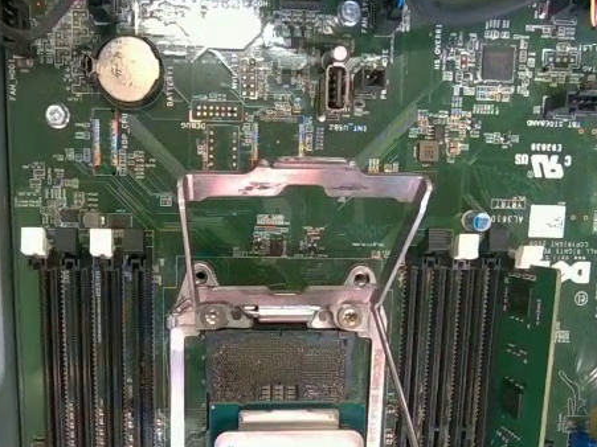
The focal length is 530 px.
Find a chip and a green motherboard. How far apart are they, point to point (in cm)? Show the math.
Chip: at (499, 58), depth ≈ 17.8 cm
Green motherboard: at (531, 121), depth ≈ 18.2 cm
Gap in the image plane ≈ 2.4 cm
Depth gap = 18.2 - 17.8 = 0.4 cm
Distance = √(gap in the image plane² + depth gap²) = √(2.4² + 0.4²) = 2.4 cm
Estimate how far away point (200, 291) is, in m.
0.178
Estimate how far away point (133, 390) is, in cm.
18.4
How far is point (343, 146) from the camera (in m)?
0.179
